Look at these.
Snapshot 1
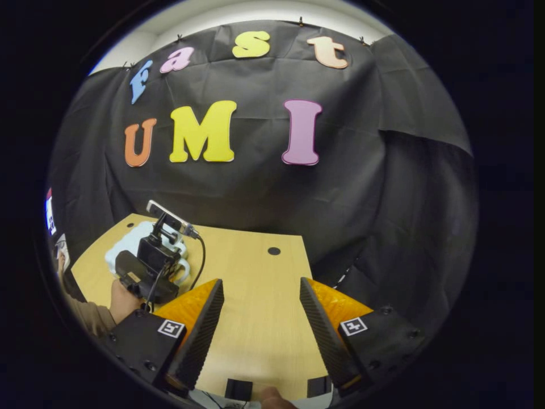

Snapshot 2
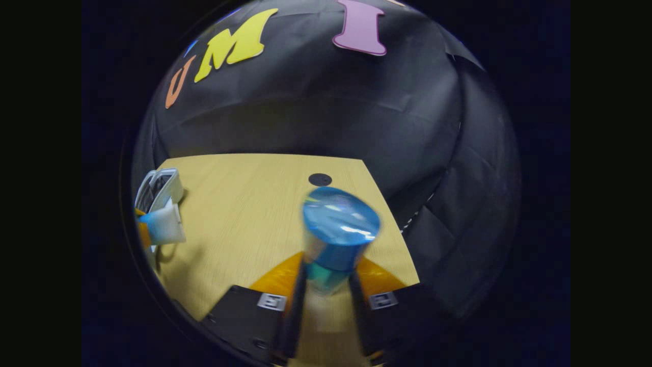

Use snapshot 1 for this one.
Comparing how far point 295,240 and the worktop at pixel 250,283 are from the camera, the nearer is the worktop at pixel 250,283.
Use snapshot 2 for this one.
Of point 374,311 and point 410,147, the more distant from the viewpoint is point 410,147.
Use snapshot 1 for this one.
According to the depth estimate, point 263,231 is 92.1 cm from the camera.
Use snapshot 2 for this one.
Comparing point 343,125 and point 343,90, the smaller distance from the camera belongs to point 343,90.
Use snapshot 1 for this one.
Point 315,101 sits 69.4 cm from the camera.
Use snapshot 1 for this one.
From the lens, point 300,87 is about 67.4 cm away.
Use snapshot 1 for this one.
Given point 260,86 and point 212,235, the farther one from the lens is point 212,235.
